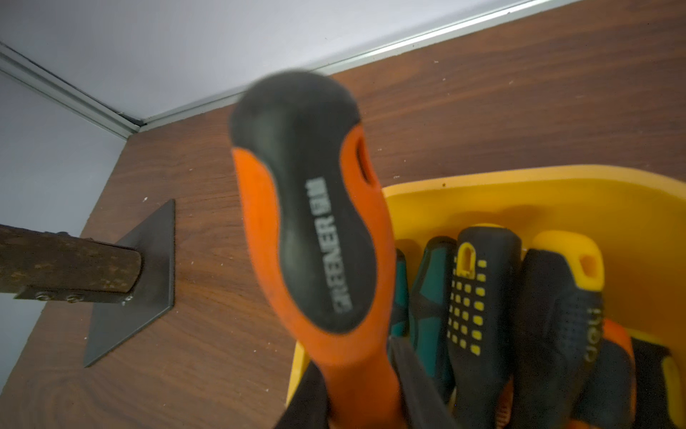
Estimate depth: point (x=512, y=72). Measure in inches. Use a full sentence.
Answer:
The z-distance from the camera to point (x=512, y=72) is 8.0 inches.
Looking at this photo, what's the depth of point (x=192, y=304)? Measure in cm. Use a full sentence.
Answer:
From the lens, point (x=192, y=304) is about 25.6 centimetres away.
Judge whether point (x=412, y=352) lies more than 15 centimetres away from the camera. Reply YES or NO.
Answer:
NO
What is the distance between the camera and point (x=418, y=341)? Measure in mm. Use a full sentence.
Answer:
The distance between the lens and point (x=418, y=341) is 120 millimetres.
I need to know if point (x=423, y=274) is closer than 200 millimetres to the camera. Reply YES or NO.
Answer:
YES
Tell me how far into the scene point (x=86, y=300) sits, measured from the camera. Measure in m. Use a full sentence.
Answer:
Point (x=86, y=300) sits 0.263 metres from the camera.
